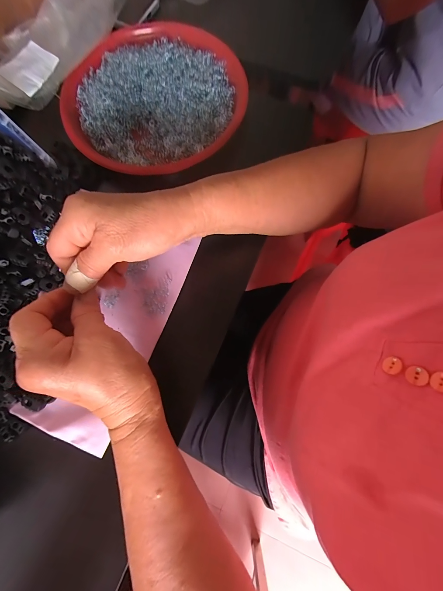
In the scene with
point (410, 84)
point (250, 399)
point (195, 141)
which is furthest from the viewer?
point (410, 84)

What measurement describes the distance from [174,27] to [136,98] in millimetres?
127

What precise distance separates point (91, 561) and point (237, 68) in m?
0.57

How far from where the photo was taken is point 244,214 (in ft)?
0.77

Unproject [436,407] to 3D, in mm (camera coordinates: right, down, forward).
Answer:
(128, 67, 150)

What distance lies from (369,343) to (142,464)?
0.19 meters

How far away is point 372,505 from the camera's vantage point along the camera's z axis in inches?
5.96

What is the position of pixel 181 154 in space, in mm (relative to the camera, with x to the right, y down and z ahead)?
(-51, -179, 317)

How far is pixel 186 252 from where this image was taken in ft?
0.95

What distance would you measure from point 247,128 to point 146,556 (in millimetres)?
544

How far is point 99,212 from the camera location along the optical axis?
0.18 m

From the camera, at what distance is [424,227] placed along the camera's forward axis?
0.625ft

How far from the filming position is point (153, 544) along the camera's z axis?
6.84 inches

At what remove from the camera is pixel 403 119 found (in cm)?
60.2

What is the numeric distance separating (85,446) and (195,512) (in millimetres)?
130

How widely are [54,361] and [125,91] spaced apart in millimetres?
335

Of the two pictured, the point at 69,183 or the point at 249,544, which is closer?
the point at 69,183

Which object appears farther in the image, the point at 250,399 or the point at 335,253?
the point at 335,253

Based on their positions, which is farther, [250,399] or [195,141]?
[250,399]

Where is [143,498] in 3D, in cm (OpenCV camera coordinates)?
(-5.6, 14.6, 18.1)

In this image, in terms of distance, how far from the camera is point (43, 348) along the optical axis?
6.61 inches

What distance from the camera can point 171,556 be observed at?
0.17 metres

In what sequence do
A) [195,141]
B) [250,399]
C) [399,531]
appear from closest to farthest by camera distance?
[399,531] < [195,141] < [250,399]
